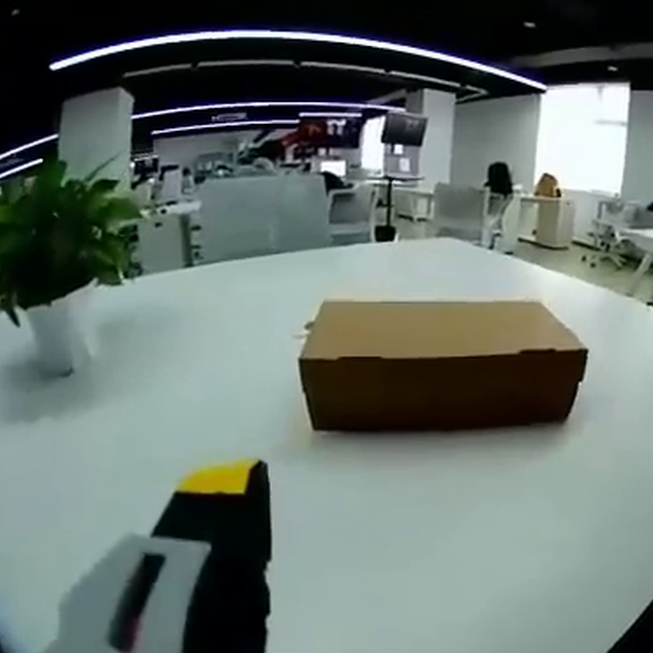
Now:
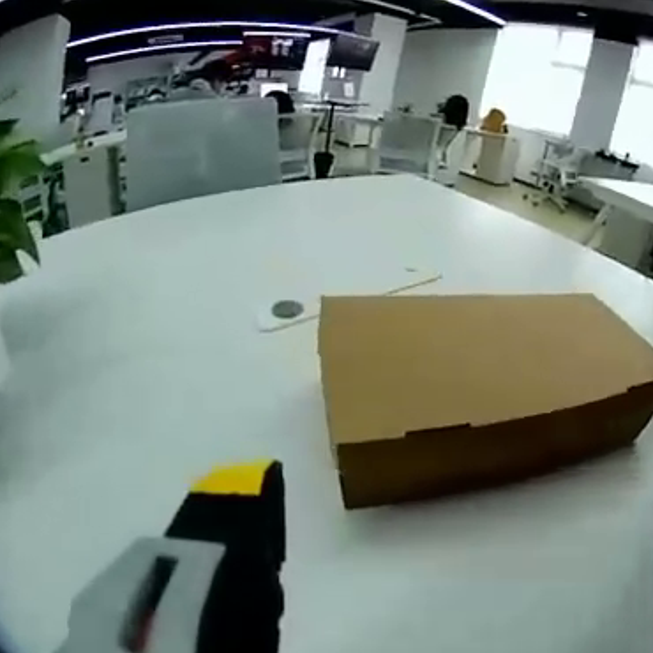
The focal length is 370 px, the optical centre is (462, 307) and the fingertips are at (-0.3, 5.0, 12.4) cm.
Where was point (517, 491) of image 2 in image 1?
[459, 438]
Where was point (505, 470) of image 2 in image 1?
[434, 416]
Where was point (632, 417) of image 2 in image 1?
[551, 388]
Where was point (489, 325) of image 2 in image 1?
[434, 315]
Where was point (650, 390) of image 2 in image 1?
[551, 359]
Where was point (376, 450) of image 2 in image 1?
[323, 371]
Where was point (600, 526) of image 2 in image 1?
[530, 476]
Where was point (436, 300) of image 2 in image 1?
[408, 304]
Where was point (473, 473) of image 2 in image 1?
[405, 413]
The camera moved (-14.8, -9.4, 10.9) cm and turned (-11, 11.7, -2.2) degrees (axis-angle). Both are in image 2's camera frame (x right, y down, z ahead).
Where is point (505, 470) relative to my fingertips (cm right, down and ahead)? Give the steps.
In image 1: (434, 416)
Lens distortion: small
With the camera's turn undone = (434, 416) rotated by (11, -11.7, 2.2) degrees = (355, 342)
Disparity in x = 355 − 505 = -150 px
Pixels from centre = 355 − 462 = -107 px
Depth = (focal length × move right − pixels from centre × move ahead) / disparity = (370 × (-14.8) − (-107) × 10.9) / (-150) = (-5476 − (-1166.3)) / (-150) = -4309.7 / (-150) = 28.7 cm
Right of the camera ≈ 3.6 cm
Down from the camera ≈ 13.6 cm
Offset = (right, down, depth) − fingertips = (3.6, 13.6, 28.7) − (-0.3, 5.0, 12.4) = (3.9, 8.6, 16.3) cm
Would the fingertips close on that exact spot? no
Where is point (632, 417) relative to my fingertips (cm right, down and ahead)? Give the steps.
In image 1: (551, 388)
Lens distortion: too large to triangulate
Estimated depth ≈ 31.1 cm
Right of the camera ≈ 16.0 cm
Down from the camera ≈ 10.3 cm
Offset = (right, down, depth) − fingertips = (16.0, 10.3, 31.1) − (-0.3, 5.0, 12.4) = (16.3, 5.3, 18.7) cm
Would the fingertips close on that exact spot? no
